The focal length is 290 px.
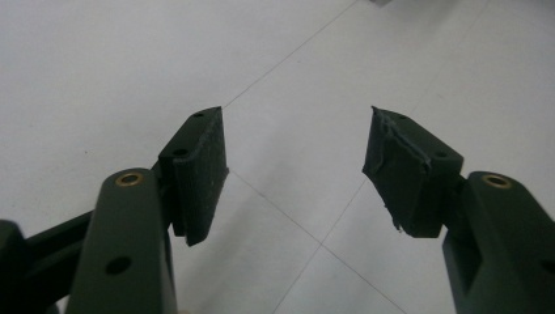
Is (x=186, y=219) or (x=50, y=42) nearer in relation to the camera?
(x=186, y=219)

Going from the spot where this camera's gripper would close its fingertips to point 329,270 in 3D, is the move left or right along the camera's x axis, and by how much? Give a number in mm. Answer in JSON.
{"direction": "right", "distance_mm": 20}

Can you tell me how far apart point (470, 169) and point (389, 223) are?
72 millimetres

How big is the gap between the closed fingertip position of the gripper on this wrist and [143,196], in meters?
0.056

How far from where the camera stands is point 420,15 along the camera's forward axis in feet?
0.826

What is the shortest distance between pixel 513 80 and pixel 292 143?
0.198m

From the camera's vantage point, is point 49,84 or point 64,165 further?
point 49,84

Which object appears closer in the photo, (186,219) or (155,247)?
(155,247)

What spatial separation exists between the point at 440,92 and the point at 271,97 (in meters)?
0.126

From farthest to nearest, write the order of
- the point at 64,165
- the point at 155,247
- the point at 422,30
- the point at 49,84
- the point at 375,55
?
the point at 422,30 → the point at 375,55 → the point at 49,84 → the point at 64,165 → the point at 155,247

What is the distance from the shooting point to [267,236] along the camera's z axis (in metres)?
0.140

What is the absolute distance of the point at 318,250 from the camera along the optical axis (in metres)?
0.141

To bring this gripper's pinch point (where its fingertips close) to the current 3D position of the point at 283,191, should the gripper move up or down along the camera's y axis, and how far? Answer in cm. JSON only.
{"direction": "down", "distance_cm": 2.3}

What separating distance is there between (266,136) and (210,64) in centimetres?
6.6

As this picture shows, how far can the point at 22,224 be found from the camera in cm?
12.7

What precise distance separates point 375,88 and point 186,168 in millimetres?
162

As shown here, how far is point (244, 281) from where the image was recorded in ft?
0.423

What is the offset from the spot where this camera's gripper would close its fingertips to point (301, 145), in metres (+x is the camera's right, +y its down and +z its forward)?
(0.010, -0.002, 0.060)

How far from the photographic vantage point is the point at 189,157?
7.8 centimetres

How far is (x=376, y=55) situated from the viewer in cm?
21.6

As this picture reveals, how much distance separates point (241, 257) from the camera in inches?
5.27

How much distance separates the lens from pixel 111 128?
156 millimetres

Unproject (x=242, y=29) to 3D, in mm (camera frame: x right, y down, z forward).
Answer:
(-26, -95, 209)

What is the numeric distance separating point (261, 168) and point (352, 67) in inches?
4.23

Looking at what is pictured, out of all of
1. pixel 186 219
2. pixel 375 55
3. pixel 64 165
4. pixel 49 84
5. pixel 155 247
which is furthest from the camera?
pixel 375 55

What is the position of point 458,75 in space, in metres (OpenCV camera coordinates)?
(0.141, -0.064, 0.220)

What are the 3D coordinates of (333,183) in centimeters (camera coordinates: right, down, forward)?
(3.1, 1.5, 15.9)
